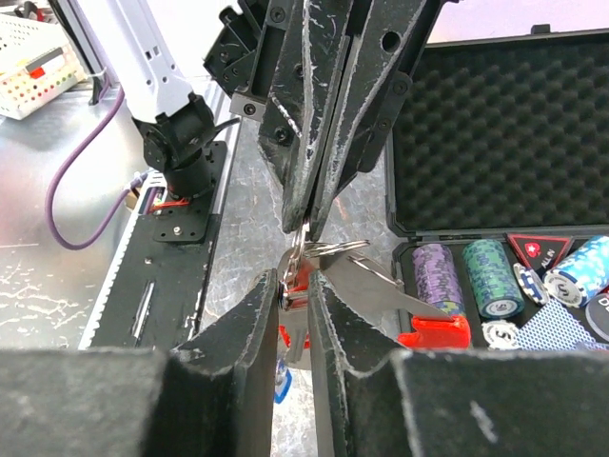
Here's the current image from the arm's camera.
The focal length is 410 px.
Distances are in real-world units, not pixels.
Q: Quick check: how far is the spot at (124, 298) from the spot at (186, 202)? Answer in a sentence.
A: Going straight from the spot at (124, 298) to the spot at (186, 202) covers 6.0 in.
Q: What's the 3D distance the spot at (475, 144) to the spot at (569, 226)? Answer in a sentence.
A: distance from the spot at (475, 144) to the spot at (569, 226) is roughly 5.1 in
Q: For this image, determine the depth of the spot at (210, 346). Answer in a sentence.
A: The range from the camera to the spot at (210, 346) is 3.1 in.
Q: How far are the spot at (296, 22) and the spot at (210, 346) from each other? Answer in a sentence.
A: The actual distance between the spot at (296, 22) and the spot at (210, 346) is close to 5.7 in.
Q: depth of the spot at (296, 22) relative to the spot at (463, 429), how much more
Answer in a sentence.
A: Compared with the spot at (463, 429), the spot at (296, 22) is farther from the lens by 5.6 in.
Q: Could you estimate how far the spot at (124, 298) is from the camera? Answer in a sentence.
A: Along the camera's viewing axis, the spot at (124, 298) is 19.1 in out.
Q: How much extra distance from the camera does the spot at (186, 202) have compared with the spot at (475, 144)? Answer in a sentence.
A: The spot at (186, 202) is farther from the camera than the spot at (475, 144) by 4.1 in.
